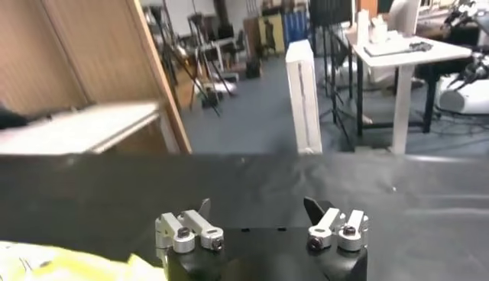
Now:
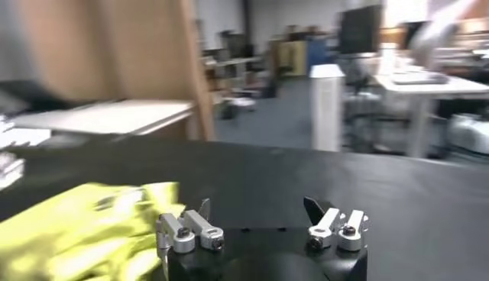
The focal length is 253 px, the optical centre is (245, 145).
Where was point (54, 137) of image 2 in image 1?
[3, 165]
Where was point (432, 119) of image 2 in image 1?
[415, 83]
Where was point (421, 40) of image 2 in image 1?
[398, 1]
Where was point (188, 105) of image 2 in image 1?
[156, 105]
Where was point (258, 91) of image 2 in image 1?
[238, 73]
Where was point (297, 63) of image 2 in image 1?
[276, 40]
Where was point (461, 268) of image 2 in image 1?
out of view
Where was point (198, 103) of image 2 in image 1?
[166, 101]
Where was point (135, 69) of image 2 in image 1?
[96, 71]
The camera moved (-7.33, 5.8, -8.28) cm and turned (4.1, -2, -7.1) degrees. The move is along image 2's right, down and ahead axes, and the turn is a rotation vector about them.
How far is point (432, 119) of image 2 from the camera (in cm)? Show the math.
Match in image 1: (415, 83)
Lens distortion: small
With the camera's turn undone = (415, 83) rotated by (-4.1, 2, 7.1) degrees = (431, 123)
Shift in y = 123 - 119 = 4 px, too small to triangulate
Estimated depth ≈ 319.4 cm
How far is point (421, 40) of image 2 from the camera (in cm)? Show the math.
Match in image 1: (398, 1)
Lens distortion: small
With the camera's turn undone = (398, 1) rotated by (-4.1, 2, 7.1) degrees = (420, 41)
Shift in x = 420 - 421 = -1 px, too small to triangulate
Estimated depth ≈ 220.3 cm
